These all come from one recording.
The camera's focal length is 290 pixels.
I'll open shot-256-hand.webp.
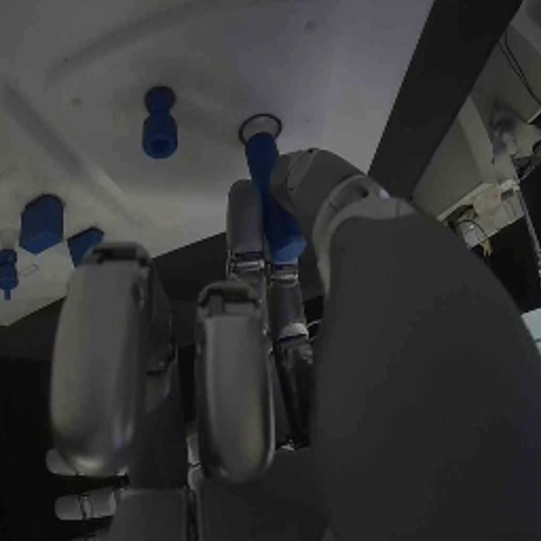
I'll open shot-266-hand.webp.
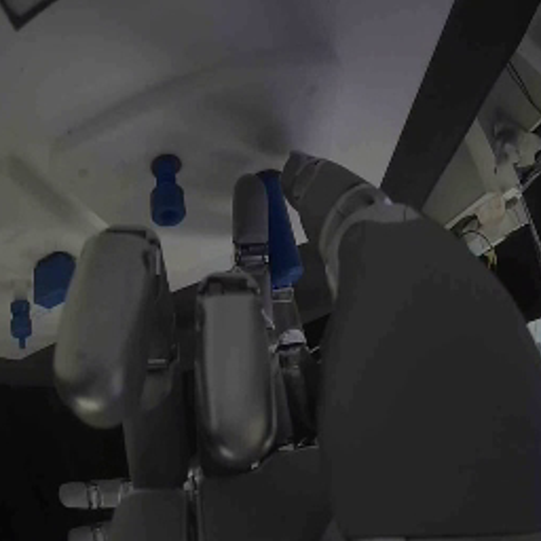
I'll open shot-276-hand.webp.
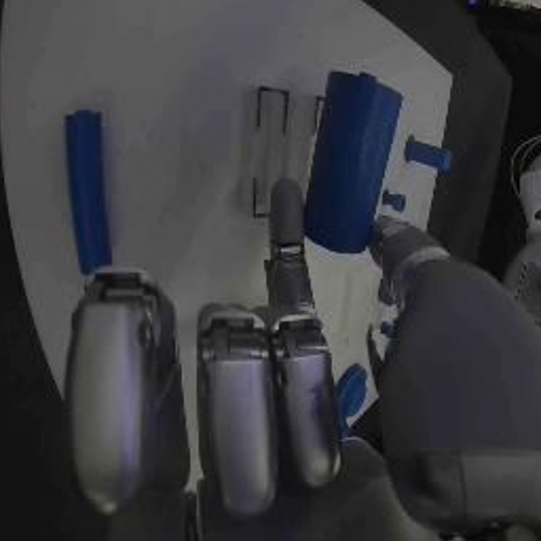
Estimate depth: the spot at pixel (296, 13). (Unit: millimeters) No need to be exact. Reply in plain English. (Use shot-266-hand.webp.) Maybe 78 mm.
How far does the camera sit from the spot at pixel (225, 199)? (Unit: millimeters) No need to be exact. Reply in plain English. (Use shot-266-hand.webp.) Around 149 mm.
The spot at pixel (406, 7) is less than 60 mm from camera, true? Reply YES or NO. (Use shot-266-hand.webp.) NO
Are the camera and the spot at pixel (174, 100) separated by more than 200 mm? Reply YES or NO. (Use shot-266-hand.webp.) NO
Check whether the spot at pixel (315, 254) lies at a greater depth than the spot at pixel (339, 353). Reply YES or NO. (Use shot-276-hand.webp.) NO
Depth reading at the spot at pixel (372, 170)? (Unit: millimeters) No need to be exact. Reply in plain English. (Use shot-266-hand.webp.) It's about 173 mm away.
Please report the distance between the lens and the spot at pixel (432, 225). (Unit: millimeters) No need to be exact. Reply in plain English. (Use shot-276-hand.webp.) Approximately 334 mm.
